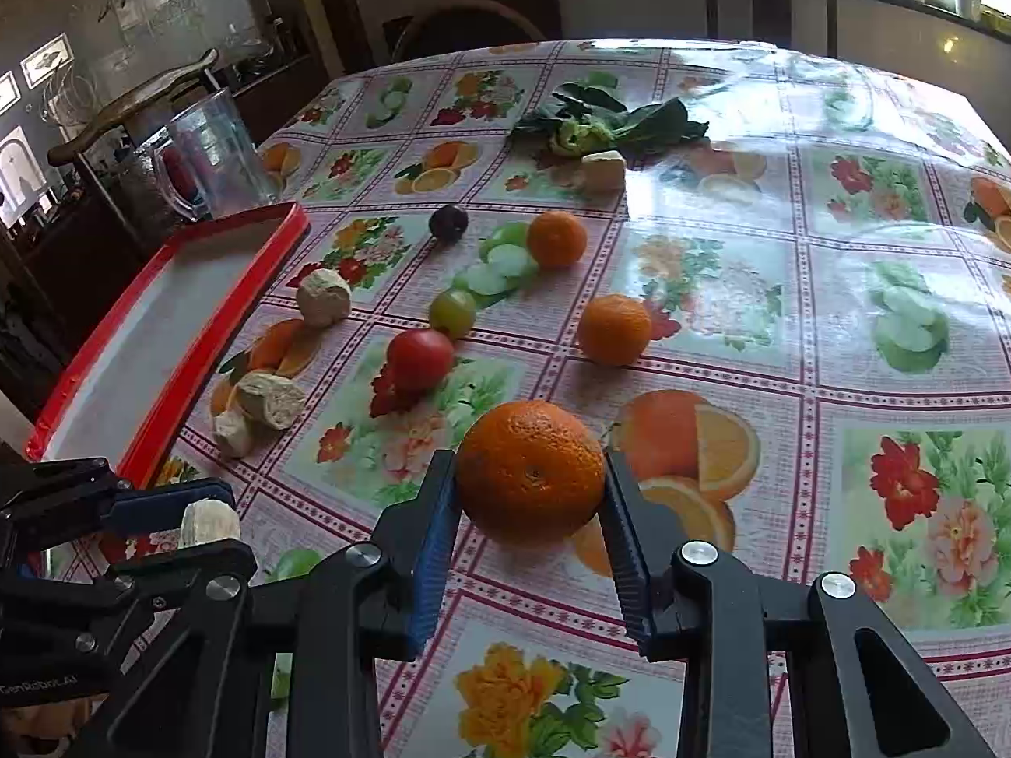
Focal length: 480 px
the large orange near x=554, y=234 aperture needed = 36mm
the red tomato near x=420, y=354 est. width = 33mm
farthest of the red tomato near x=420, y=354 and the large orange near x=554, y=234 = the large orange
